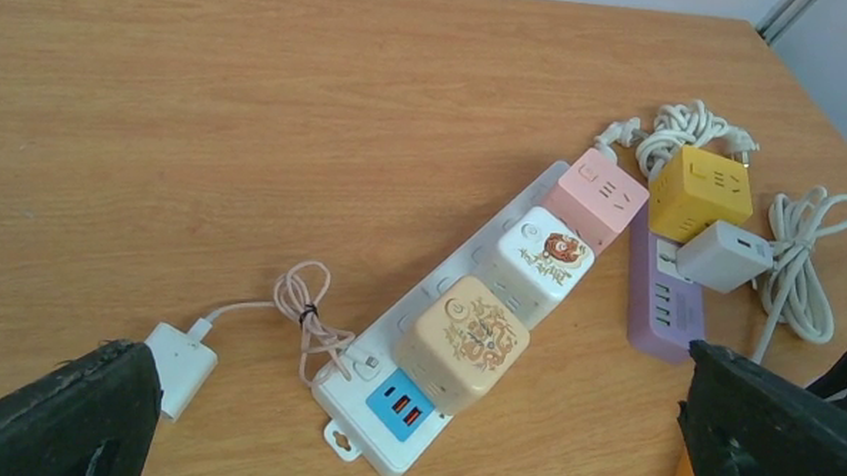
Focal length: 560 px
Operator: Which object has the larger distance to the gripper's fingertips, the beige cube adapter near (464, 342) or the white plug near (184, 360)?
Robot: The white plug
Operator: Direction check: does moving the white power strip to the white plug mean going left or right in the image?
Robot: Left
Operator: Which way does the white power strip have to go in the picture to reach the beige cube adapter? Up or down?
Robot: Up
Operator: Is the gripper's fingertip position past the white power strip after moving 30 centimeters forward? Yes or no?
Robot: Yes
